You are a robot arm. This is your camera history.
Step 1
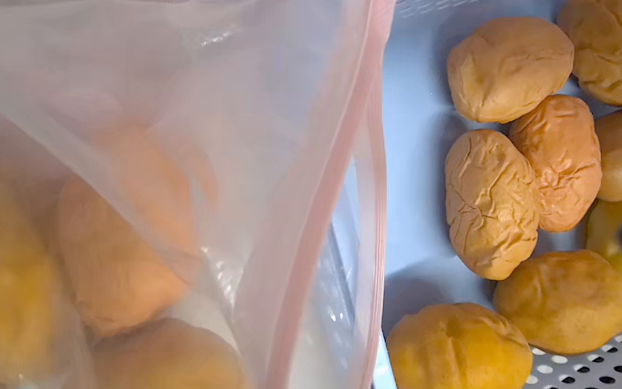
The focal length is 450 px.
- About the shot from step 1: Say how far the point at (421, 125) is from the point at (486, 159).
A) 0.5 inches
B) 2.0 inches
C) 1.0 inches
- B) 2.0 inches
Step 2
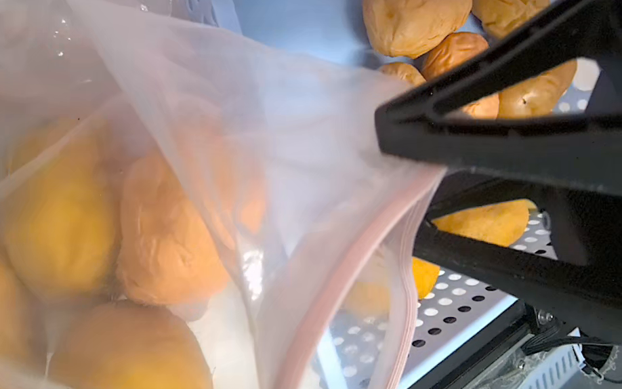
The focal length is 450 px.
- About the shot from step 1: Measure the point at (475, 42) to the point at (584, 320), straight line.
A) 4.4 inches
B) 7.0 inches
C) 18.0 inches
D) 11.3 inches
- B) 7.0 inches
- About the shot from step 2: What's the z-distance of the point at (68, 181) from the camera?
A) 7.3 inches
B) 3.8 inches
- A) 7.3 inches
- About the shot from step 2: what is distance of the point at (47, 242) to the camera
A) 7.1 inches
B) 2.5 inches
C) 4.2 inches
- A) 7.1 inches
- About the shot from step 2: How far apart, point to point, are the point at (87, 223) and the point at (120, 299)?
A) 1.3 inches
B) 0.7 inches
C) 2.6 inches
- A) 1.3 inches
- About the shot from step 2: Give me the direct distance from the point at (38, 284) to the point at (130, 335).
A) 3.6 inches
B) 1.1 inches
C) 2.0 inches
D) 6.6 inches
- C) 2.0 inches
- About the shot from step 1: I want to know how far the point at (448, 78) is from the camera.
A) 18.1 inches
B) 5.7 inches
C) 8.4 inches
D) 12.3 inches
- D) 12.3 inches
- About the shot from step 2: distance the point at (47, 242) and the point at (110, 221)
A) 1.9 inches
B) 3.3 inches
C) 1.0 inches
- C) 1.0 inches
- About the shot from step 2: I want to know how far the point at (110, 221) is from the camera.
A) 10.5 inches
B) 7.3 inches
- B) 7.3 inches
